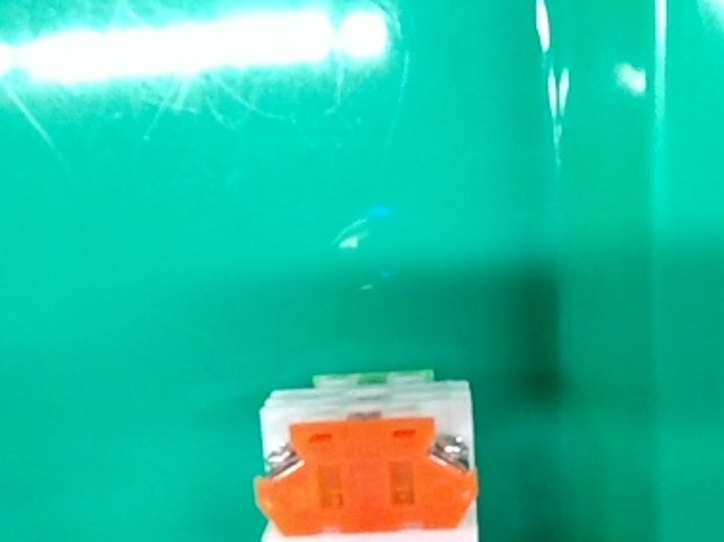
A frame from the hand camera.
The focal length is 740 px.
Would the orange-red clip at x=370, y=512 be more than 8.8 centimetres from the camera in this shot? yes
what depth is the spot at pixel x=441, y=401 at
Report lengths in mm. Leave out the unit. 127
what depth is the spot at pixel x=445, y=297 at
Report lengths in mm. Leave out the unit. 144
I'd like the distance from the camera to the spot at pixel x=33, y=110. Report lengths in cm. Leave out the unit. 14.6
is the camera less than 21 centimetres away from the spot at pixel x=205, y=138 yes
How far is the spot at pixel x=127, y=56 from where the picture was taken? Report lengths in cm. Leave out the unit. 14.4
